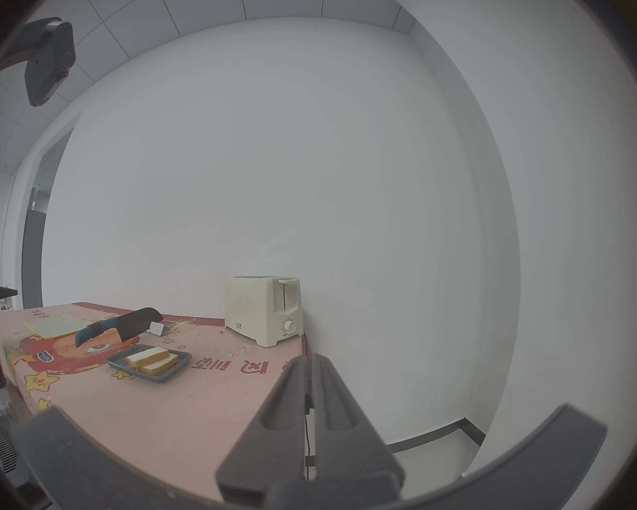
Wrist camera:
Prompt: What is the distance between the camera and point column 423, row 364? [centimetres]
Response: 64.9

Prompt: What is the distance between the camera and point column 403, row 151? [centimetres]
Response: 71.0

Prompt: What is the distance between the camera and point column 323, row 214? [centimetres]
Response: 66.9

